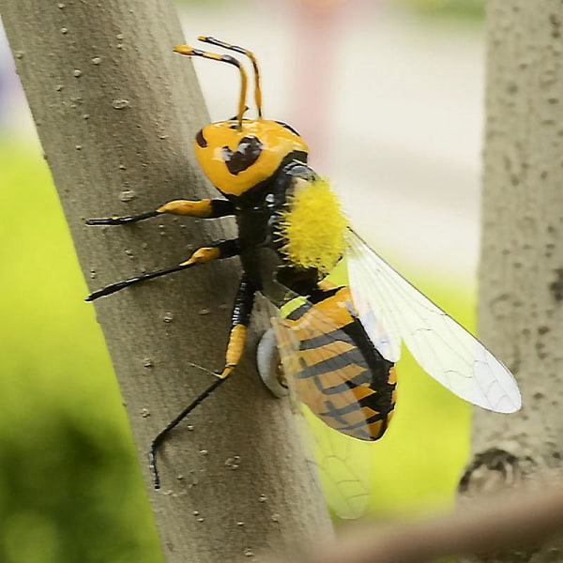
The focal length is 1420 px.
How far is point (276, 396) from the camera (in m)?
0.29
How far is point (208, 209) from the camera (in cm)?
29.4
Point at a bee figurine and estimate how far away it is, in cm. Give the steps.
Position in the image: (296, 281)
Endpoints: (176, 48), (503, 412)
Span in pixels = sqrt((503 - 176)^2 + (412 - 48)^2) = 489 px
Physical span ≈ 11.5 cm
Depth = focal length * physical span / span in pixels = 1420 * 11.5 / 489 = 33.4 cm
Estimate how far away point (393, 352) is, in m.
0.34
